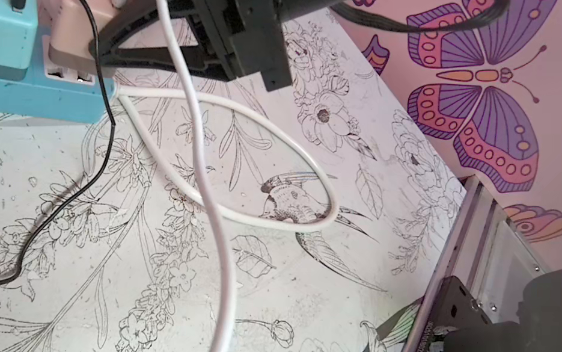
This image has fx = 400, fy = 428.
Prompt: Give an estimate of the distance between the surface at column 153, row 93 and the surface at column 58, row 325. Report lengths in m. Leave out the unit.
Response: 0.188

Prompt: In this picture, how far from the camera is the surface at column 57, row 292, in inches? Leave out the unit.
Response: 8.4

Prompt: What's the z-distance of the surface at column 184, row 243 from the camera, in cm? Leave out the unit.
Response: 28.9

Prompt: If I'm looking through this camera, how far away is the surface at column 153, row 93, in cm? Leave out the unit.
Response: 32.5

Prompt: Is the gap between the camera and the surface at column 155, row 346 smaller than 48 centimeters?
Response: yes

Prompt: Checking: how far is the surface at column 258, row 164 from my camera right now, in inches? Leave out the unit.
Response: 14.9

